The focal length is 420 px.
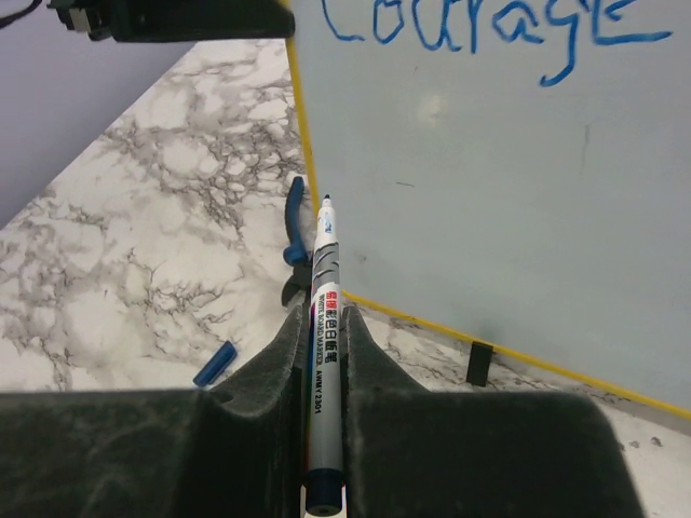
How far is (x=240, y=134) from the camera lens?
1.697 ft

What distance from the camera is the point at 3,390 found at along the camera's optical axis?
15.94 inches

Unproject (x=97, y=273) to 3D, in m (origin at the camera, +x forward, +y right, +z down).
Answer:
(0.456, -0.273, 0.012)

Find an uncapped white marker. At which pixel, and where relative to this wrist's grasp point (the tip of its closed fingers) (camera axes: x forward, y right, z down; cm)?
(324,324), offset (-1.7, -0.2, 0.0)

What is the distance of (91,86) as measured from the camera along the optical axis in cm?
63.1

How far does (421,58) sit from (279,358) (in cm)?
16.1

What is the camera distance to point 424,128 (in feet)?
0.704

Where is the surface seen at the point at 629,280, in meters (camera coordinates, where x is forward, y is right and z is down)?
(0.199, 0.134, 0.009)

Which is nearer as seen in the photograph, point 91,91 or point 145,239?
point 145,239

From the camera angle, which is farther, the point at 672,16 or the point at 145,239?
the point at 145,239

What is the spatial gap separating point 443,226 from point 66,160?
63.3 cm

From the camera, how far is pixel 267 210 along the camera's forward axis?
430 millimetres

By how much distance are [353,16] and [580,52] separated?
103 mm

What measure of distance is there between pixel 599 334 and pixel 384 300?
13.5 cm

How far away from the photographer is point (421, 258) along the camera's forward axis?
0.864 ft

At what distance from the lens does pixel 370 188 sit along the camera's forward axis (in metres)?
0.254

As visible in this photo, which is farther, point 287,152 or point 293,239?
point 287,152

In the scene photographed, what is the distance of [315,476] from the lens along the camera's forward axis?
0.291 ft
